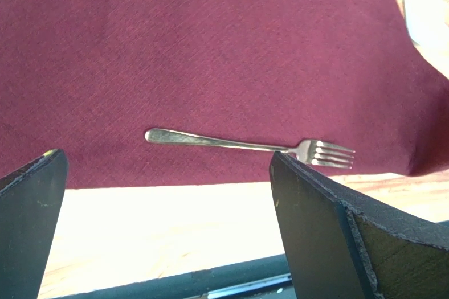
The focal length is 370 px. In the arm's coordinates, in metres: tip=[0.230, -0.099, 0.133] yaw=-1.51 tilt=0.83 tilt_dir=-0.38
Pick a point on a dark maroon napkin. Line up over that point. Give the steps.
Dark maroon napkin: at (199, 17)
Going straight down, the gripper lands at: (94, 113)
Offset right in the picture ≈ 0.081 m
Offset up in the picture ≈ 0.069 m
Picture right, in the arm's axes = (cos(yaw), sin(yaw)) = (cos(-1.51), sin(-1.51)) = (0.061, -0.998)
Picture up, in the arm's axes = (-sin(yaw), cos(yaw)) = (0.998, 0.061)
Move = offset right × picture right + offset up × picture up = 0.081 × (0.061, -0.998) + 0.069 × (0.998, 0.061) = (0.074, -0.077) m
Goal = tip + move = (0.230, -0.099) + (0.074, -0.077) = (0.304, -0.176) m
Distance to move = √(0.074² + (-0.077)²) = 0.107 m
Lined up already (within 0.02 m)? 0.107 ≥ 0.02, so no
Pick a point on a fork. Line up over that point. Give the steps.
Fork: at (317, 152)
Going straight down, the gripper lands at: (94, 113)
Offset right in the picture ≈ 0.219 m
Offset up in the picture ≈ -0.050 m
Picture right, in the arm's axes = (cos(yaw), sin(yaw)) = (cos(-1.51), sin(-1.51)) = (0.061, -0.998)
Picture up, in the arm's axes = (-sin(yaw), cos(yaw)) = (0.998, 0.061)
Move = offset right × picture right + offset up × picture up = 0.219 × (0.061, -0.998) + (-0.050) × (0.998, 0.061) = (-0.037, -0.222) m
Goal = tip + move = (0.230, -0.099) + (-0.037, -0.222) = (0.193, -0.321) m
Distance to move = √((-0.037)² + (-0.222)²) = 0.225 m
Lined up already (within 0.02 m)? 0.225 ≥ 0.02, so no
